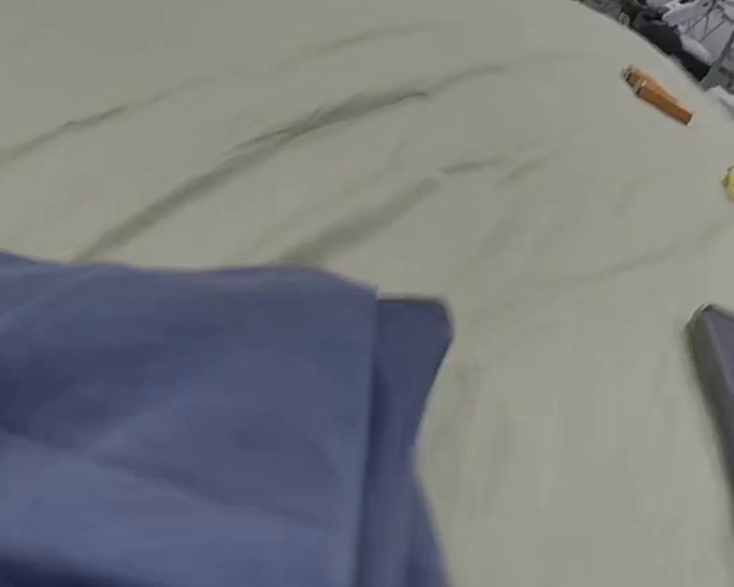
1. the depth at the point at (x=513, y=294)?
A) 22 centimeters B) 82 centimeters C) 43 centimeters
A
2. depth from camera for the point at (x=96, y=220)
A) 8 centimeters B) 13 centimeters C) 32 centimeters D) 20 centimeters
D
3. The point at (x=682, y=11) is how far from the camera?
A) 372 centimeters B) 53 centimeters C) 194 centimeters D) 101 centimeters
A
